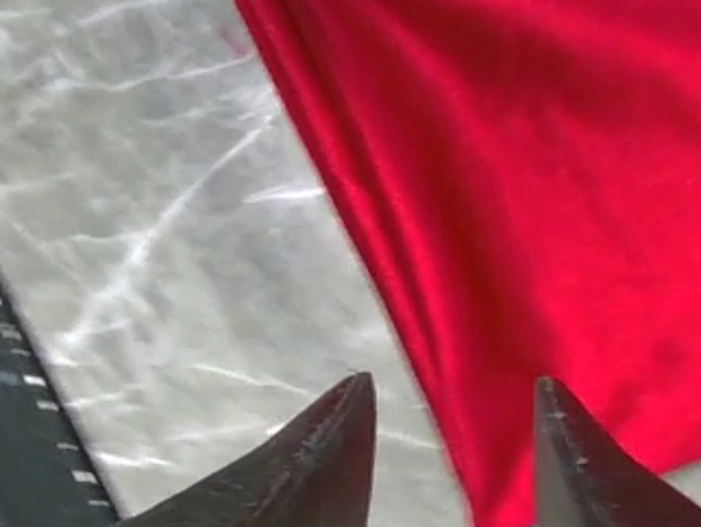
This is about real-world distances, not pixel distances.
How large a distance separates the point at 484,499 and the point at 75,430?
0.525 ft

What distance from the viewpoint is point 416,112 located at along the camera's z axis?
0.276 m

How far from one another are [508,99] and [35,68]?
18.7 centimetres

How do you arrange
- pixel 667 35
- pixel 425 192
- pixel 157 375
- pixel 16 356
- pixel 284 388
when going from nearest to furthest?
pixel 667 35 < pixel 425 192 < pixel 284 388 < pixel 157 375 < pixel 16 356

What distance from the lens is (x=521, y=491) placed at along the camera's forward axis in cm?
25.9

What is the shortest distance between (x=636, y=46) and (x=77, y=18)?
208 millimetres

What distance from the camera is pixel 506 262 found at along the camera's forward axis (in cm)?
26.2

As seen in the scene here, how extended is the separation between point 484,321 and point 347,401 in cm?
13.8

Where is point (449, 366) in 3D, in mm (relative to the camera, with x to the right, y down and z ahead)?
(32, 33, 269)

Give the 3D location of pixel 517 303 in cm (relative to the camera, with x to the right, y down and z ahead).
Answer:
(5.1, 1.2, 25.9)

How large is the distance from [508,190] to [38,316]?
0.189 metres

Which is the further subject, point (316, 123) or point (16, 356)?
point (16, 356)

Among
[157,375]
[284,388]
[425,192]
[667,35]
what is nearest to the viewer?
[667,35]

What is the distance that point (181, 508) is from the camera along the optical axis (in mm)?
92

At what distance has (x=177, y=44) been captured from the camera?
0.321 m

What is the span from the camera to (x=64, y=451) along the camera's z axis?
1.100 ft

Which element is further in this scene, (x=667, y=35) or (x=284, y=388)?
(x=284, y=388)

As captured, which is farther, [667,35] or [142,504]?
[142,504]

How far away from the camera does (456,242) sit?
0.879 feet

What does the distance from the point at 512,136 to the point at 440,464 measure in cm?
10.8

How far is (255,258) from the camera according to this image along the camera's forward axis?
12.00 inches

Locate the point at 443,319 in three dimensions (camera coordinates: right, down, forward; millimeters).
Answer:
(30, 18, 270)

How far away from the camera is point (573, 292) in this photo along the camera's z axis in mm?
255
